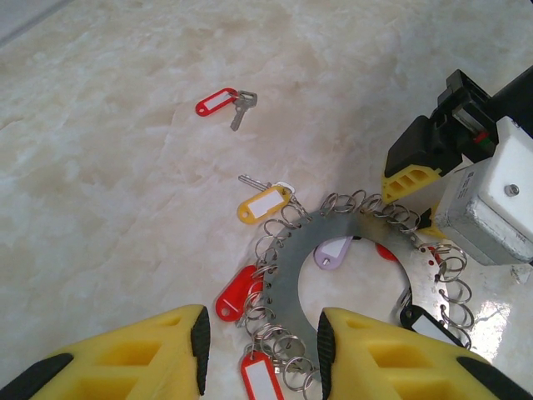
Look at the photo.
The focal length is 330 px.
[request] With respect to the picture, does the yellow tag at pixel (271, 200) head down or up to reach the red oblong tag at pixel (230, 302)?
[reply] Down.
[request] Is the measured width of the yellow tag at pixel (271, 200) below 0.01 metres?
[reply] No.
